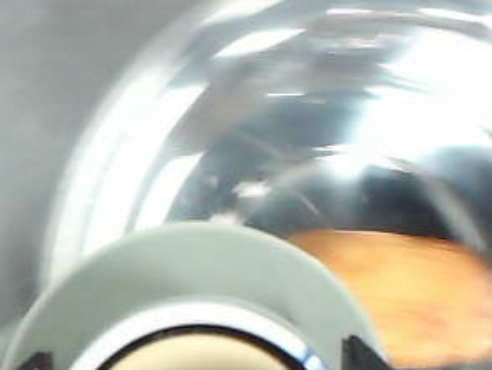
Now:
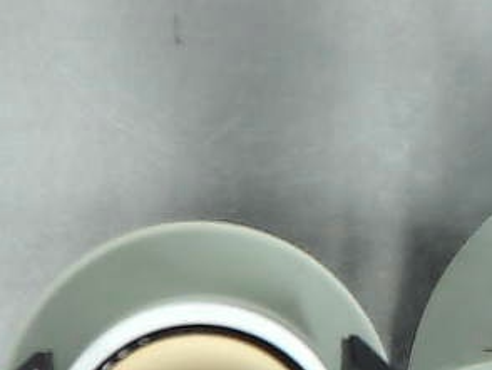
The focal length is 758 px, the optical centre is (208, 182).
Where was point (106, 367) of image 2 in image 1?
moved
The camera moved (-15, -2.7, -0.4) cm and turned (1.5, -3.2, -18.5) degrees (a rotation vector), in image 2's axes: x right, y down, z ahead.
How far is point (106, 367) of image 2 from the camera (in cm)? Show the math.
In image 1: it moved, so can't triangulate
Depth by eye ~ 9.6 cm
